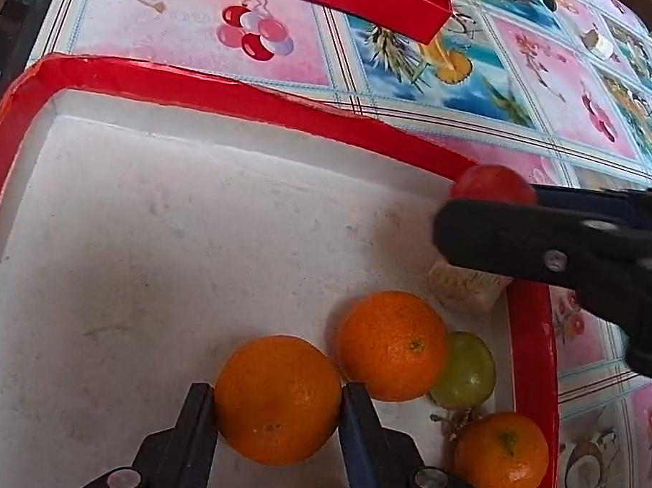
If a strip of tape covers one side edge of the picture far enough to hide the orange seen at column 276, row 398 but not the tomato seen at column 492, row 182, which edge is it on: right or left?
left
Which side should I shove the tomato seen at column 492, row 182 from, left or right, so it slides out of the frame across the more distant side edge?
right
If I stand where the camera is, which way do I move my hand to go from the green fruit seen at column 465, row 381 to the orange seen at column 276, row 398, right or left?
left
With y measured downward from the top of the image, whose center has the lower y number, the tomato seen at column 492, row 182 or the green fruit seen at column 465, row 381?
the tomato
